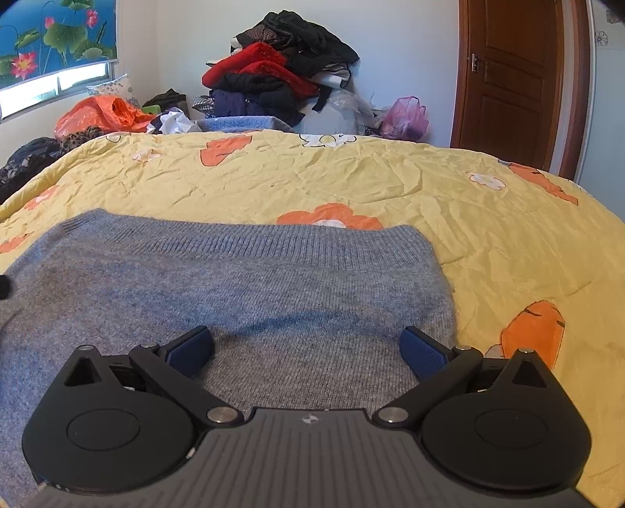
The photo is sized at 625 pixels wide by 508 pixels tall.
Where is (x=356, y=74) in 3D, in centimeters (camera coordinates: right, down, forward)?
(34.6, -136.1, 178.6)

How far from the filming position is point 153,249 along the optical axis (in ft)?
0.71

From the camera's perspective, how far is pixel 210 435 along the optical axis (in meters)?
0.05

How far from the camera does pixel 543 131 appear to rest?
1.51 m

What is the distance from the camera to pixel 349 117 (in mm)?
1571

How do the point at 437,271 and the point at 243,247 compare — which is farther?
the point at 243,247

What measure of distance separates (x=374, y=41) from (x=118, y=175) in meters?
2.02

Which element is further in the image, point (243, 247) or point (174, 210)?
point (174, 210)

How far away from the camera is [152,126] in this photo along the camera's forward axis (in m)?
0.72

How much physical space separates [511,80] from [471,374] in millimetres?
2341

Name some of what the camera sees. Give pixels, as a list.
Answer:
- grey sweater [242,281]

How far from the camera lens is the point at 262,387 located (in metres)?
0.12

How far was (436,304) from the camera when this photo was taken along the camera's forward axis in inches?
6.07

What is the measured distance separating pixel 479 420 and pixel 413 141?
1.99 meters

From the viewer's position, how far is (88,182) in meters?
0.39

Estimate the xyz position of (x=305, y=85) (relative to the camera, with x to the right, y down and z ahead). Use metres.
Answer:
(-0.024, -1.028, 1.480)

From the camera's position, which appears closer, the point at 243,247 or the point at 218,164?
the point at 243,247

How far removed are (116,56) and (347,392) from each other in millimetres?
2856
